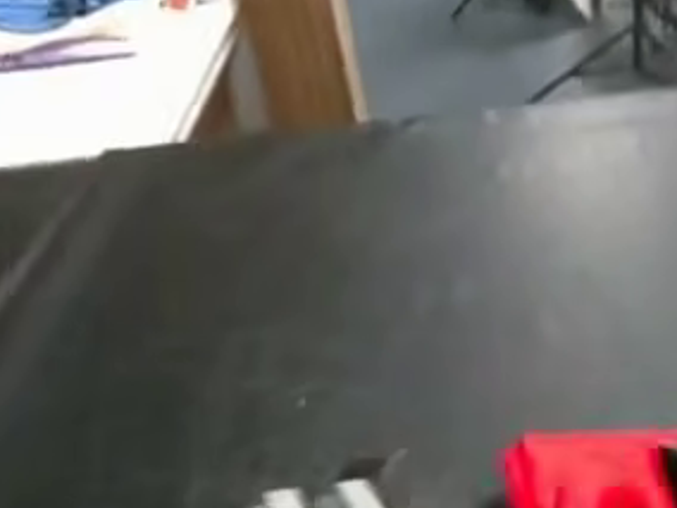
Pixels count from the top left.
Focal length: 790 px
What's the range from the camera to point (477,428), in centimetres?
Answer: Maybe 33.3 cm.
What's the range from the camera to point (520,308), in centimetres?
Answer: Maybe 39.5 cm.
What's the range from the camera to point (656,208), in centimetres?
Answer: Maybe 44.6 cm.
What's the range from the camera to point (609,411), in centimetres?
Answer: Maybe 32.5 cm.
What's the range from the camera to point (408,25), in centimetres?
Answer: Maybe 330.3 cm.
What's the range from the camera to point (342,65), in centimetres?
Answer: Maybe 102.7 cm.
